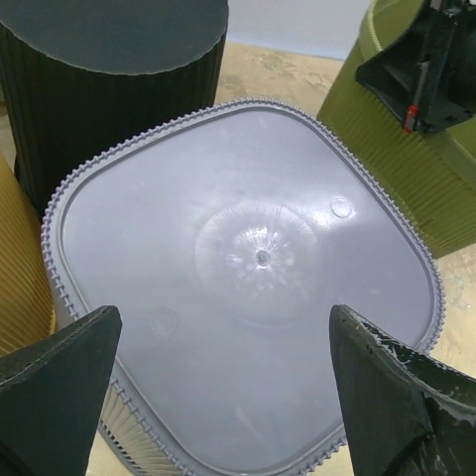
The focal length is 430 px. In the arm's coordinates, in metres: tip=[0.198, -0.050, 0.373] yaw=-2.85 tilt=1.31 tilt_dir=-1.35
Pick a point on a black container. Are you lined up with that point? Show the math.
Black container: pixel (109, 63)
Going straight down, the gripper lands at: (195, 352)
Error right in the image ~ -0.070 m
Error up in the image ~ 0.198 m
Image right, in the arm's axes = (cos(yaw), sin(yaw)) = (cos(-2.85), sin(-2.85)) = (-0.958, -0.287)
Image up, in the arm's axes = (-sin(yaw), cos(yaw)) = (0.287, -0.958)
Move = error right * image right + error up * image up = -0.070 * (-0.958, -0.287) + 0.198 * (0.287, -0.958) = (0.124, -0.170) m
Target = tip + move = (0.198, -0.050) + (0.124, -0.170) = (0.322, -0.220) m
Distance to move = sqrt(0.124**2 + (-0.170)**2) = 0.210 m
Lined up (within 0.02 m)? 0.210 >= 0.02, so no
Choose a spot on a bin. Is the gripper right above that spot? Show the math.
Bin: pixel (225, 227)
Going straight down, the gripper lands at: (195, 352)
Error right in the image ~ 0.013 m
Error up in the image ~ 0.070 m
Image right, in the arm's axes = (cos(yaw), sin(yaw)) = (cos(-2.85), sin(-2.85)) = (-0.958, -0.287)
Image up, in the arm's axes = (-sin(yaw), cos(yaw)) = (0.287, -0.958)
Move = error right * image right + error up * image up = 0.013 * (-0.958, -0.287) + 0.070 * (0.287, -0.958) = (0.008, -0.071) m
Target = tip + move = (0.198, -0.050) + (0.008, -0.071) = (0.206, -0.121) m
Distance to move = sqrt(0.008**2 + (-0.071)**2) = 0.071 m
Lined up (within 0.02 m)? 0.071 >= 0.02, so no
